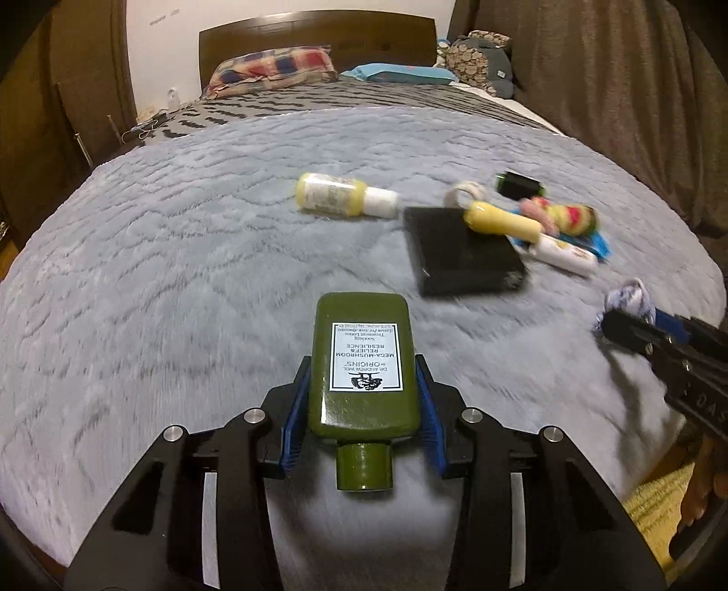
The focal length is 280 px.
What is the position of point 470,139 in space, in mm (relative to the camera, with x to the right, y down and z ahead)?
(176, -256, 394)

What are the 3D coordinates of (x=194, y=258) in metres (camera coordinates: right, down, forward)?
(-0.128, -0.026, 0.180)

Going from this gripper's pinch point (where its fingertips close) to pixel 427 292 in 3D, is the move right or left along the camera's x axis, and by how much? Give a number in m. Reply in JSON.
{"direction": "right", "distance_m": 0.037}

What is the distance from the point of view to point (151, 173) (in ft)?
1.031

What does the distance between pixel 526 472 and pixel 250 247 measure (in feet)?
0.670

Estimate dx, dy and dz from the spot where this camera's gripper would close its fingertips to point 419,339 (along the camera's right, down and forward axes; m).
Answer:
(0.029, -0.010, 0.014)

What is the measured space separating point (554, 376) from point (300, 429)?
13.2 centimetres

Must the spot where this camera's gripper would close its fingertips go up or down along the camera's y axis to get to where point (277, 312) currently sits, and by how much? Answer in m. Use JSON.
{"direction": "up", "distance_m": 0.024}

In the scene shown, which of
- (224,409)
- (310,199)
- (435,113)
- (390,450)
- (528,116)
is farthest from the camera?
(528,116)

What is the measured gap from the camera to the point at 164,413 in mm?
104

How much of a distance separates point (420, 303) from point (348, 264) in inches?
2.13

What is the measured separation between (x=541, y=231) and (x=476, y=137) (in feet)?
1.035

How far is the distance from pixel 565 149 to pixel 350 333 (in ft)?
2.441

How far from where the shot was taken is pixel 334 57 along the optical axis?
1.232 m

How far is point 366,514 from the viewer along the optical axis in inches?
3.43

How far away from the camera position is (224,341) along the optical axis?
13.6 centimetres

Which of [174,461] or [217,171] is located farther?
[217,171]

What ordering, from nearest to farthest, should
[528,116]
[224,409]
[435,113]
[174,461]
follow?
[174,461] → [224,409] → [435,113] → [528,116]

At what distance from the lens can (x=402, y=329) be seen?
0.369 ft

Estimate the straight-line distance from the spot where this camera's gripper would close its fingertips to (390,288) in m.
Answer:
0.055

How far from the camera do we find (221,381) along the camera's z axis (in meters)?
0.121

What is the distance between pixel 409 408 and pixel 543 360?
0.094m

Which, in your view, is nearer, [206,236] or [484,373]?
[484,373]

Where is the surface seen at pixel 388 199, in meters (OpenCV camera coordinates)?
(0.019, -0.073, 0.210)

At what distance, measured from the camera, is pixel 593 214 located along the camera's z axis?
6.48 inches

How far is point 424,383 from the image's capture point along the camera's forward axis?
0.096 metres

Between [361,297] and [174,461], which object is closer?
[174,461]
